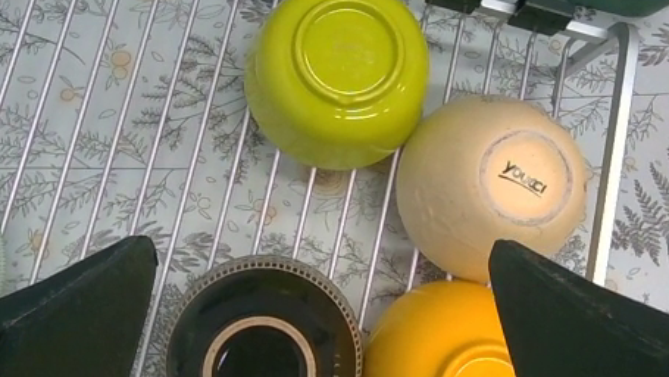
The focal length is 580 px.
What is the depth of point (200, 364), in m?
0.270
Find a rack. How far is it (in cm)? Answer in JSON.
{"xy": [62, 68], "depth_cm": 38.3}
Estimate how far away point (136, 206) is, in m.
0.371
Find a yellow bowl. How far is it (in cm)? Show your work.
Location: (335, 74)
Opposite edges: (260, 33), (419, 116)
Size in pixels = sqrt((419 - 260)**2 + (116 - 33)**2) = 179 px
Real size ~ 9.9 cm
Distance = focal length * real size / size in pixels = 580 * 9.9 / 179 = 32.1 cm
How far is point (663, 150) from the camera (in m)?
0.414
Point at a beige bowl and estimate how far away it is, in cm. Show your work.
Location: (490, 171)
Opposite edges: (401, 219), (577, 147)
Size in pixels = sqrt((577 - 401)**2 + (219 - 147)**2) = 190 px
Real size ~ 10.3 cm
Distance = focal length * real size / size in pixels = 580 * 10.3 / 190 = 31.4 cm
